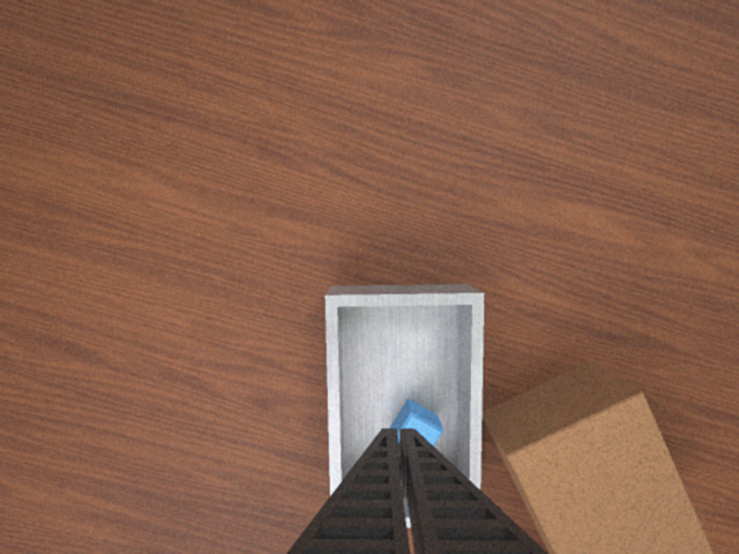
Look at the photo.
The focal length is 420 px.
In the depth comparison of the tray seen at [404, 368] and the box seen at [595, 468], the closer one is the box.
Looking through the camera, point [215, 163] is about 9.2 inches away.
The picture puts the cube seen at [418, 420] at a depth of 8.9 inches.
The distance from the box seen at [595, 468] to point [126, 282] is 10.7 inches.
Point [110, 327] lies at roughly 9.6 inches from the camera.
